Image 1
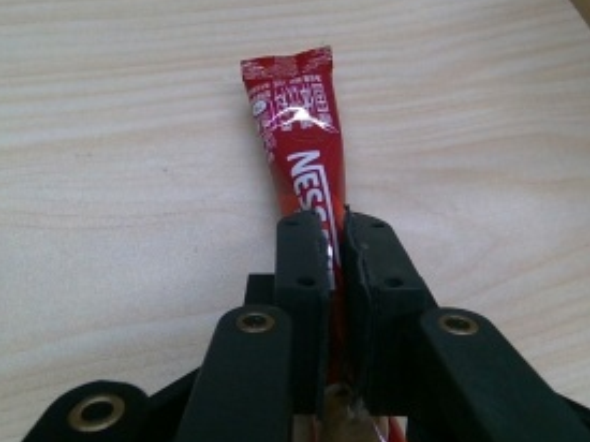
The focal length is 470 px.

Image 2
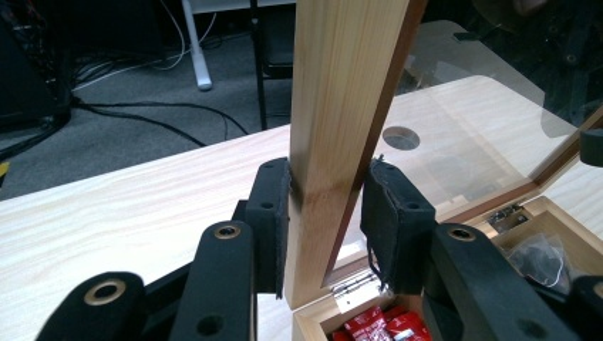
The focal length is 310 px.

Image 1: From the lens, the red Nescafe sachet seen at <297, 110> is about 116 millimeters away.
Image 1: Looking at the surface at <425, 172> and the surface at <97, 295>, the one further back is the surface at <425, 172>.
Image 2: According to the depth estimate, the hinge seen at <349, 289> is 198 millimeters from the camera.
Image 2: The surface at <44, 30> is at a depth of 1469 millimeters.
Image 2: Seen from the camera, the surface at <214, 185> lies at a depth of 351 millimeters.
